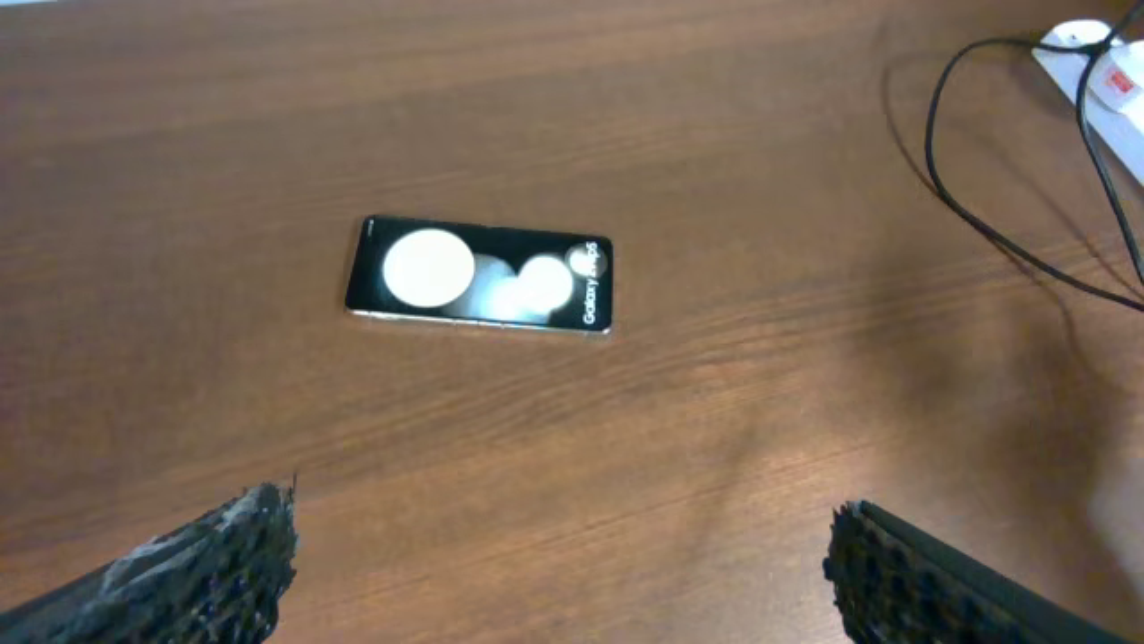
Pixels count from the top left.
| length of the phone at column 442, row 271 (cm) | 16 |
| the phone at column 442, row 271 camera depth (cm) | 37 |
